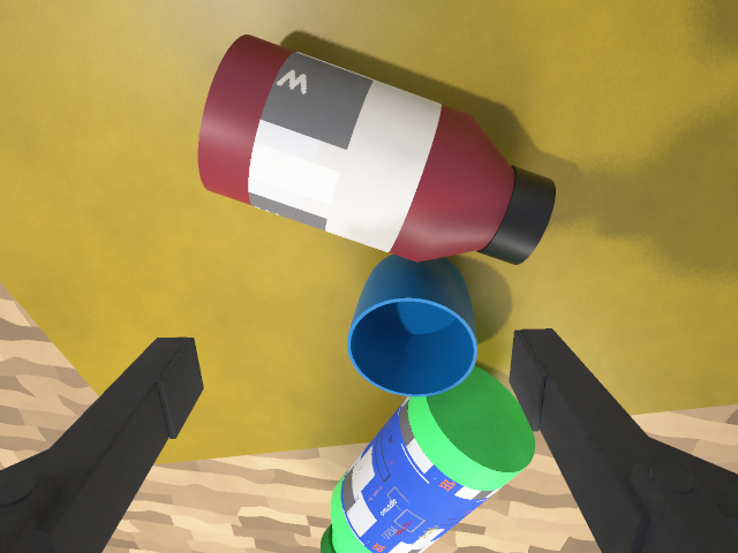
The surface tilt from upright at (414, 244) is 65 degrees.
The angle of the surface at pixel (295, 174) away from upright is 89 degrees.
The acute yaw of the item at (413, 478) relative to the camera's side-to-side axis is 64 degrees.
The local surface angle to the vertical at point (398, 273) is 2 degrees.
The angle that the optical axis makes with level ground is 56 degrees.
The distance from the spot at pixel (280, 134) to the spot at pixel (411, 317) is 11.0 cm.
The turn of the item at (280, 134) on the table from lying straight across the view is 17 degrees.
